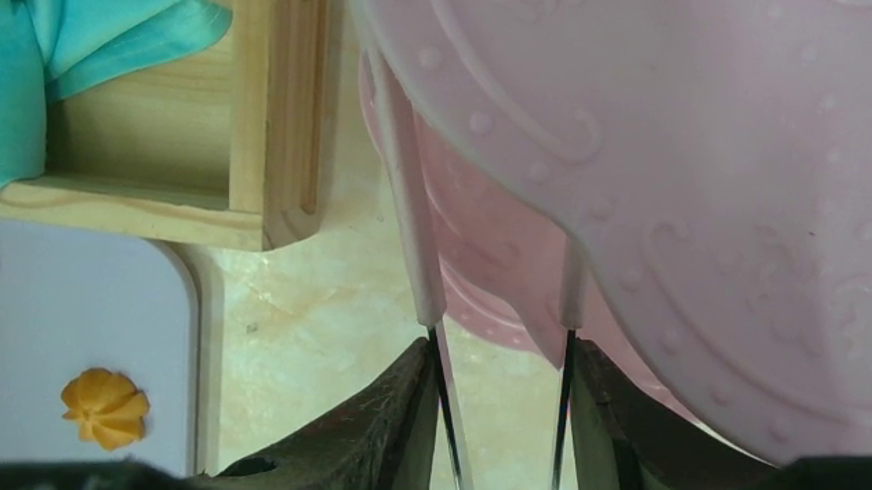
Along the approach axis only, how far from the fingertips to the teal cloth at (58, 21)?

163 mm in the pointing direction.

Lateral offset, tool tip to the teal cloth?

For the teal cloth: 195 mm left.

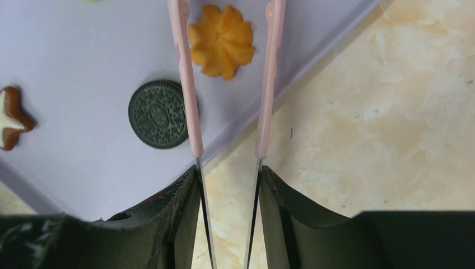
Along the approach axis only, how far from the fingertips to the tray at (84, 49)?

74 mm in the pointing direction.

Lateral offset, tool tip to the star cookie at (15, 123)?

For the star cookie at (15, 123): 161 mm left.

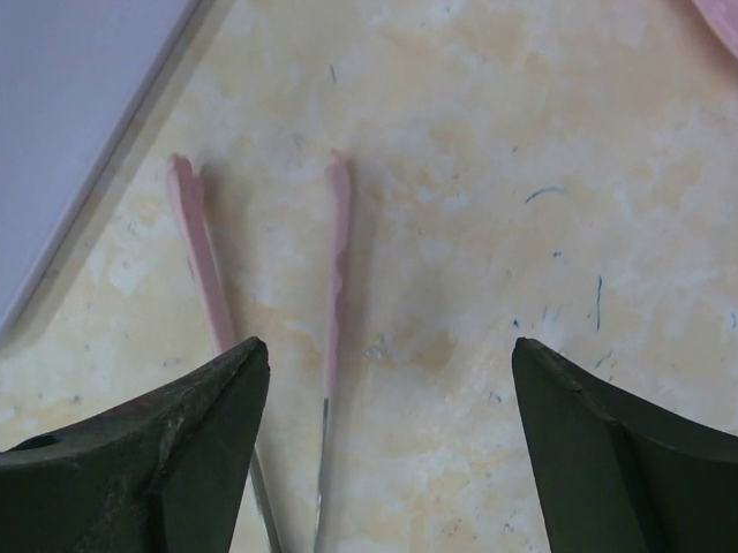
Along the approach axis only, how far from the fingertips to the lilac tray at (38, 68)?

113 mm in the pointing direction.

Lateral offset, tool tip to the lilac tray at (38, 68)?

For the lilac tray at (38, 68): 145 mm left.

